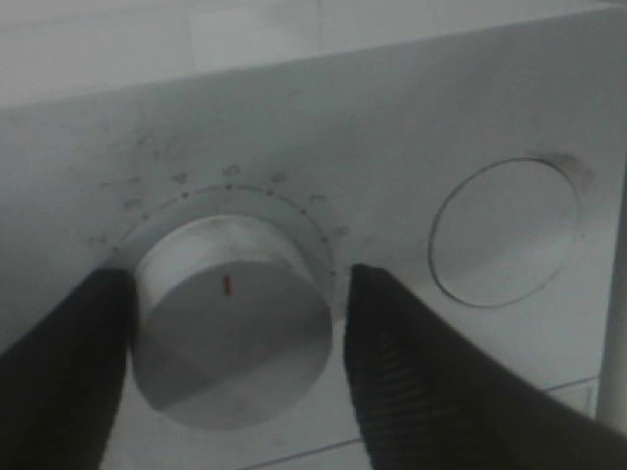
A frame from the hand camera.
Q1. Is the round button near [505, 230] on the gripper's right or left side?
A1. Right

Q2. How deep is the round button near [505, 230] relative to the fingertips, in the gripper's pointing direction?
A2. Roughly 1.9 cm

